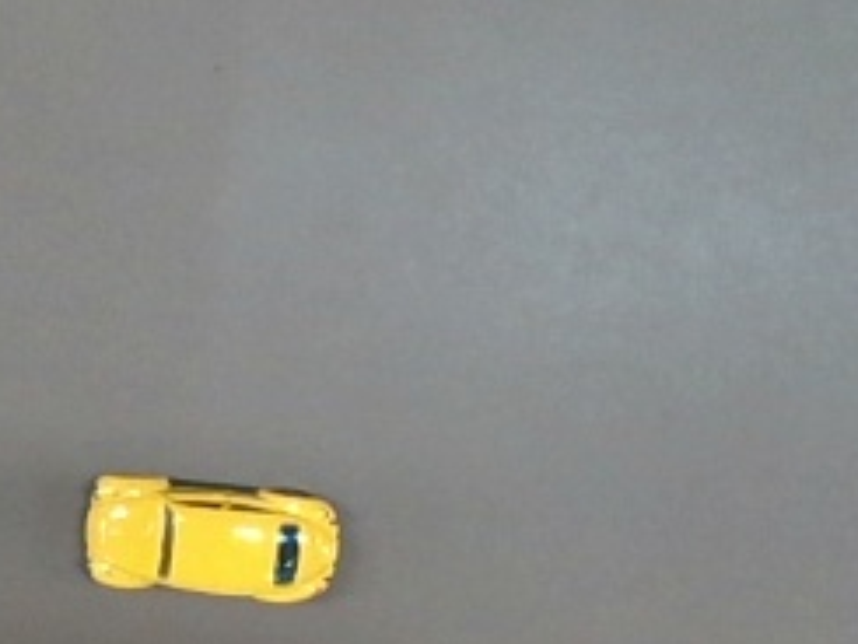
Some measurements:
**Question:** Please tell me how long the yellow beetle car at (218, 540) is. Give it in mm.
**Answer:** 102 mm, roughly.

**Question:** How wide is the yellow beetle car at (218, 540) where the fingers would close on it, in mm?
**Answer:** It's about 43 mm across.

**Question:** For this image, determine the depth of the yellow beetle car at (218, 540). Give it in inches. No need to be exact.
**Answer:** Depth: 22 in.

